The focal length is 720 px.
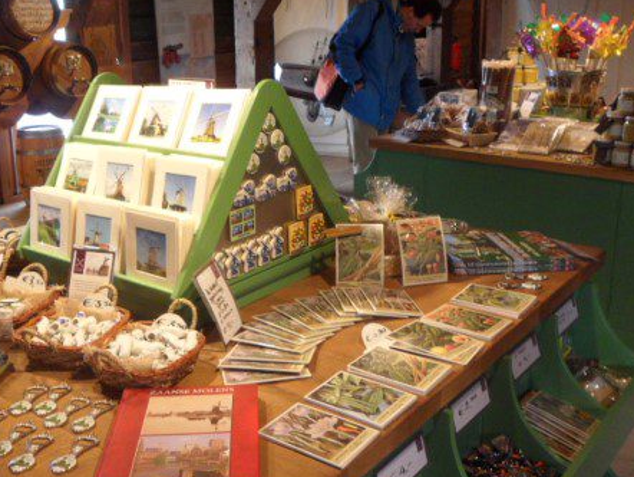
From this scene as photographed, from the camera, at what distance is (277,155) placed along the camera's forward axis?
2.06m

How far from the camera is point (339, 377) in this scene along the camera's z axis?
1625mm

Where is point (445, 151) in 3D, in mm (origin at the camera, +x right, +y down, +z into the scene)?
(710, -483, 4047)

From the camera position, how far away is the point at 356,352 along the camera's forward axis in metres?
1.77

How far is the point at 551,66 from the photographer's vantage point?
422 cm

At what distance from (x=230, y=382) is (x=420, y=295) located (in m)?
0.73

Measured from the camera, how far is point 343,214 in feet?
7.50

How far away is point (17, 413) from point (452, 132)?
3.20 metres

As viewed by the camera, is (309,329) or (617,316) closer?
(309,329)

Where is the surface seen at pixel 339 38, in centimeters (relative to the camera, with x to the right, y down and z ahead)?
(15, -132, 474)

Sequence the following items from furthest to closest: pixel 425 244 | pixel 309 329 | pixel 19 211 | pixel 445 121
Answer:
pixel 19 211 → pixel 445 121 → pixel 425 244 → pixel 309 329

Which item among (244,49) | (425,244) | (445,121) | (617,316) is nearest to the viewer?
(425,244)

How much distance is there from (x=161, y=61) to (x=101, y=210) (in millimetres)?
6345

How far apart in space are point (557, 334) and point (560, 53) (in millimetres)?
2354

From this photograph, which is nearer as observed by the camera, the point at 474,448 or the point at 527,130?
the point at 474,448

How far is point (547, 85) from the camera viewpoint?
14.2ft

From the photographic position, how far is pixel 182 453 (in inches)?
51.8

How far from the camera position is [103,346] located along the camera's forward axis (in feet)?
5.29

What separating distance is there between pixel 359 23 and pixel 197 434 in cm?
382

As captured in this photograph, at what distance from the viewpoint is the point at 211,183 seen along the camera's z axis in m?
1.90

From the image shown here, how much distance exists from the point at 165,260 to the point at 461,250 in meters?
0.97

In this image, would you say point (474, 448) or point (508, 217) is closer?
point (474, 448)

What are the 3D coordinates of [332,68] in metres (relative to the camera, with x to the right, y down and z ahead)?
(0.10, -1.16, 4.89)
